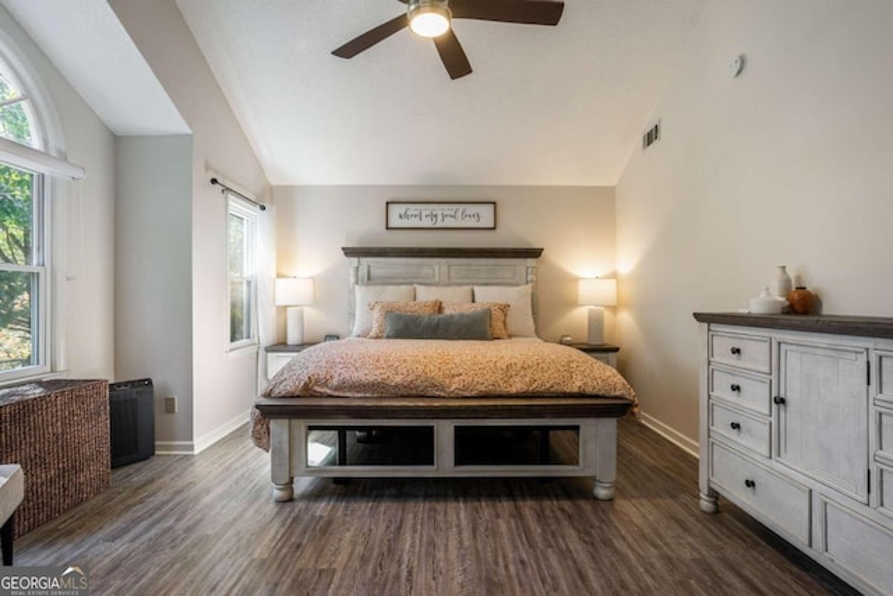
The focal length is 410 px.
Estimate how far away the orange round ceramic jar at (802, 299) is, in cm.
199.6
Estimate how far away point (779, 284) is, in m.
2.100
